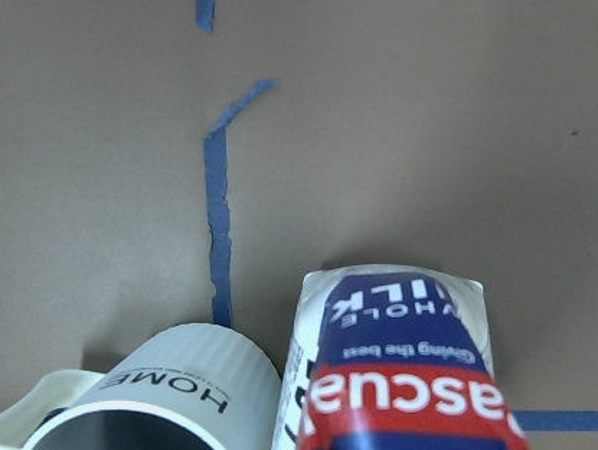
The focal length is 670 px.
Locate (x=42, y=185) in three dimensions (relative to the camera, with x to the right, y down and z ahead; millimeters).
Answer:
(-115, -17, 309)

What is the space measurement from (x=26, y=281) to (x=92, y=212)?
0.05m

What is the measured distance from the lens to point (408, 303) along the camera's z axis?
0.635ft

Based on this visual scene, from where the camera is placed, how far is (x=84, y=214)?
1.014 feet

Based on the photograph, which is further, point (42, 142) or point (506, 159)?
point (42, 142)

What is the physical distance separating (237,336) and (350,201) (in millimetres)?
80

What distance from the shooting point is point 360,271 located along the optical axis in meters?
0.29

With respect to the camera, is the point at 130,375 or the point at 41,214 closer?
the point at 130,375

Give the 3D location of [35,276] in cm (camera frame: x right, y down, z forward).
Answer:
(-12.2, 2.4, 31.7)

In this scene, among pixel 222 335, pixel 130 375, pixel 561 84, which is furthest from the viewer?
pixel 222 335

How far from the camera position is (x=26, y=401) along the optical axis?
28.3 centimetres

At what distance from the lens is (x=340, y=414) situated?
14.6 centimetres

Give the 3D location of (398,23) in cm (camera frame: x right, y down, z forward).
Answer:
(4.1, -8.3, 28.0)

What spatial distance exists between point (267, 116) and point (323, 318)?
10.8 centimetres

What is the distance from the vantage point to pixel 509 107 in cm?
28.0

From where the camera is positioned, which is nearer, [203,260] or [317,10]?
[317,10]

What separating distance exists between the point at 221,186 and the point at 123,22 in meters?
0.08

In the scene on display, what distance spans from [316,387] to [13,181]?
209 millimetres

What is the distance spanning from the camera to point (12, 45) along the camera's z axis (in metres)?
0.30

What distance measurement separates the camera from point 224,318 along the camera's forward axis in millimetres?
310

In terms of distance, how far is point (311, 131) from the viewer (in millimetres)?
291

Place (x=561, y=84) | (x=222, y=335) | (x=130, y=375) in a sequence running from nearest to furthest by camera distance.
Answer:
(x=130, y=375) < (x=561, y=84) < (x=222, y=335)

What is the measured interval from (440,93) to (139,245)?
14.9 cm
